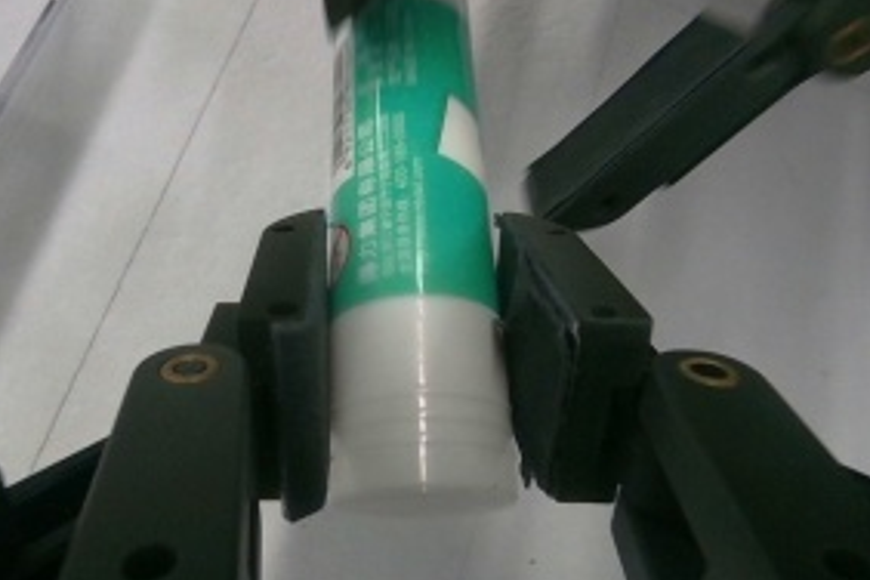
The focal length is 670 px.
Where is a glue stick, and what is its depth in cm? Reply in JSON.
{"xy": [418, 381], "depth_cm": 7.7}
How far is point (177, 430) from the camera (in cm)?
6.2
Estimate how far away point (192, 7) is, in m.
0.169
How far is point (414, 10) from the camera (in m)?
0.096
